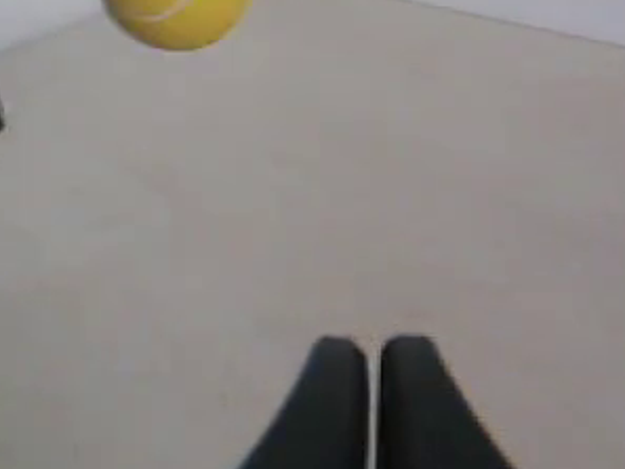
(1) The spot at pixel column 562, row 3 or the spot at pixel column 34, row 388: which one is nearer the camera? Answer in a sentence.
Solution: Of the spot at pixel column 562, row 3 and the spot at pixel column 34, row 388, the shallower in depth is the spot at pixel column 34, row 388.
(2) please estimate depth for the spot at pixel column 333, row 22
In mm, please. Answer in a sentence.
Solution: The spot at pixel column 333, row 22 sits 912 mm from the camera.
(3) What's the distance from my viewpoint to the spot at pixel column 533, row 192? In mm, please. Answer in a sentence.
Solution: The estimated depth of the spot at pixel column 533, row 192 from the camera is 581 mm.
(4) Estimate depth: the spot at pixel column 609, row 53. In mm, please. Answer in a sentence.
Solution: As far as I can tell, the spot at pixel column 609, row 53 is 728 mm from the camera.
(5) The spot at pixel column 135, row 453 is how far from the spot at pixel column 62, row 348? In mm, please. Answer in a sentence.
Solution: The spot at pixel column 62, row 348 and the spot at pixel column 135, row 453 are 104 mm apart.
